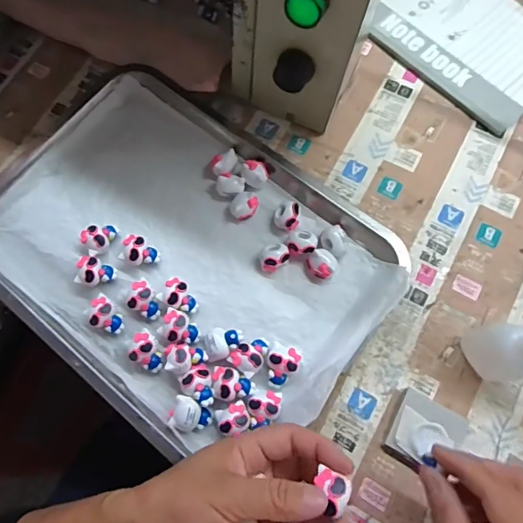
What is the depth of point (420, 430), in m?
0.344
